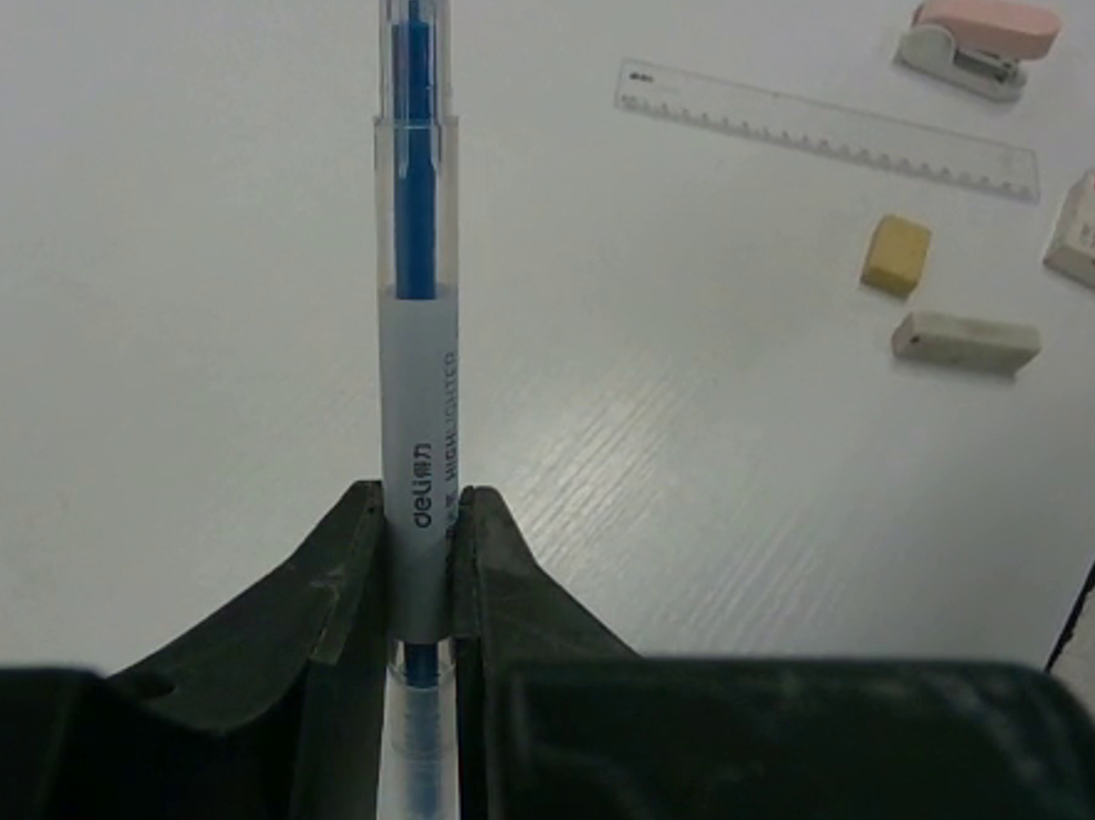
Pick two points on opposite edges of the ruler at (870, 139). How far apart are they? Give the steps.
Physical size: about 20.8 cm
Edge pixels: (617, 82), (1035, 177)
Size in pixels = sqrt((1035 - 617)^2 + (177 - 82)^2) = 429 px
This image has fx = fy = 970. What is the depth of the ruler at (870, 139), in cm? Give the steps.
Distance = focal length * physical size / size in pixels = 970 * 20.8 / 429 = 47.0 cm
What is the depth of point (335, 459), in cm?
36.6
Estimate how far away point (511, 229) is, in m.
0.425
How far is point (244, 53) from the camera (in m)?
0.465
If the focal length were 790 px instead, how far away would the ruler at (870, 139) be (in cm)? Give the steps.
Distance = focal length * physical size / size in pixels = 790 * 20.8 / 429 = 38.3 cm
